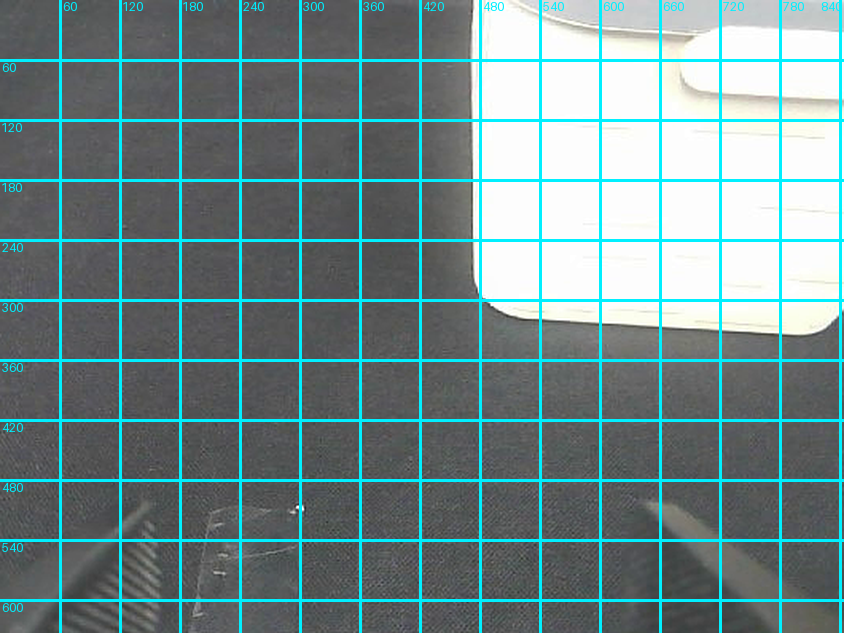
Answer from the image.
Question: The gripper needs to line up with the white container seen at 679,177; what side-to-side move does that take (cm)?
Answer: 14.0 cm to the right

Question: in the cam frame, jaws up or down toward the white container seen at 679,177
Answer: up

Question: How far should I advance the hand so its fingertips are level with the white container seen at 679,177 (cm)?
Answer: approximately 27.6 cm

